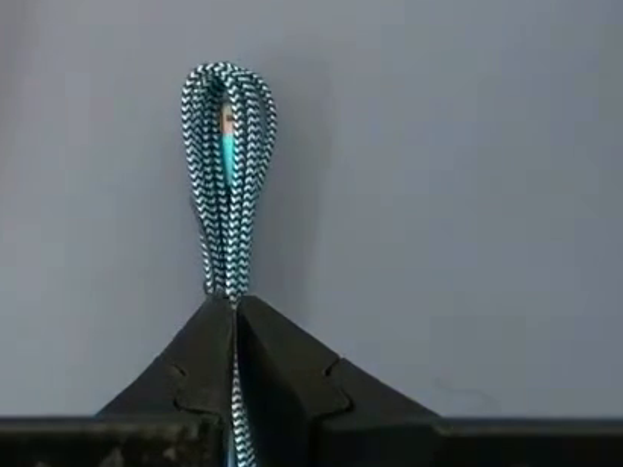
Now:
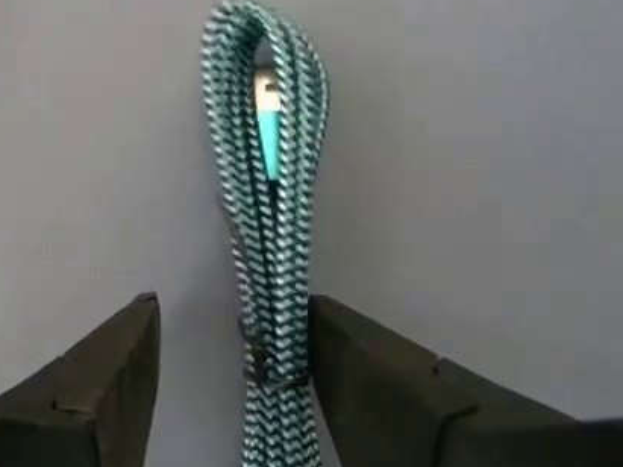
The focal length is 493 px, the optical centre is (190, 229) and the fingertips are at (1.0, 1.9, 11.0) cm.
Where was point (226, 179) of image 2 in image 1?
[196, 188]
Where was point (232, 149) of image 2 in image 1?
[200, 166]
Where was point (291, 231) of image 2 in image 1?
[238, 224]
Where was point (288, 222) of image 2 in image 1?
[236, 219]
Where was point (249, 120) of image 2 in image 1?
[215, 144]
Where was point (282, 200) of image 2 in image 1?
[233, 204]
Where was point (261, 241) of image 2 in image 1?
[218, 230]
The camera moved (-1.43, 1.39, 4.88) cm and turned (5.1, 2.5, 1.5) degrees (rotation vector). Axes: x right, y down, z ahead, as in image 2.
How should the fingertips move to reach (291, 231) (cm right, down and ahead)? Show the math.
Same point in image 1: (238, 224)
Lens distortion: small
Without the rotation = (238, 224) rotated by (-5.1, -2.5, -1.5) degrees = (217, 267)
Shift in x = 217 - 291 = -74 px
Pixels from centre = 217 - 190 = 27 px
Depth = (focal length * move right - pixels from centre * move ahead) / shift = (493 * (-1.43) - 27 * 4.88) / (-74) = (-704.99 - 131.76) / (-74) = -836.75 / (-74) = 11.3 cm
Right of the camera = (x - centre x) * depth / focal length = (291 - 190) * 11.3 / 493 = 2.3 cm
Down from the camera = (y - centre y) * depth / focal length = (231 - 229) * 11.3 / 493 = 0.0 cm
From the fingertips = (right, down, depth) - fingertips = (2.3, 0.0, 11.3) - (1.0, 1.9, 11.0) = (1.3, -1.9, 0.3) cm
Would closing now pinch that exact spot? maybe
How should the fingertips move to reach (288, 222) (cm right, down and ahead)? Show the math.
Same point in image 1: (236, 219)
Lens distortion: small
Without the rotation = (236, 219) rotated by (-5.1, -2.5, -1.5) degrees = (215, 262)
Shift in x = 215 - 288 = -73 px
Pixels from centre = 215 - 190 = 25 px
Depth = (focal length * move right - pixels from centre * move ahead) / shift = (493 * (-1.43) - 25 * 4.88) / (-73) = (-704.99 - 122) / (-73) = -826.99 / (-73) = 11.3 cm
Right of the camera = (x - centre x) * depth / focal length = (288 - 190) * 11.3 / 493 = 2.2 cm
Down from the camera = (y - centre y) * depth / focal length = (222 - 229) * 11.3 / 493 = -0.2 cm
From the fingertips = (right, down, depth) - fingertips = (2.2, -0.2, 11.3) - (1.0, 1.9, 11.0) = (1.2, -2.1, 0.3) cm
Would closing now pinch that exact spot? no
